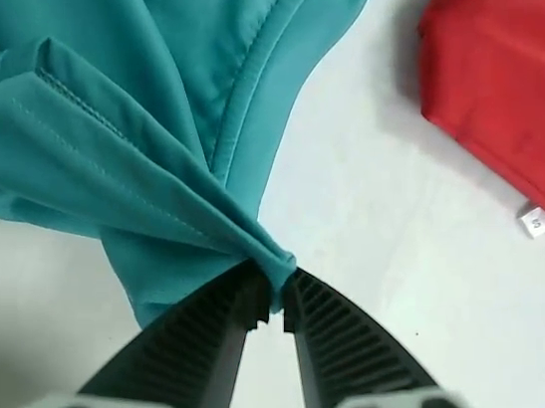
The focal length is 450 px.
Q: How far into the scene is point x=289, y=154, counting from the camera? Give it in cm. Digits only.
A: 18.7
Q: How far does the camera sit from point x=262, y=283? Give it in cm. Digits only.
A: 12.9
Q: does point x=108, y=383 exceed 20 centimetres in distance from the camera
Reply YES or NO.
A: NO.
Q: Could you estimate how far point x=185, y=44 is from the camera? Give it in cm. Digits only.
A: 16.7
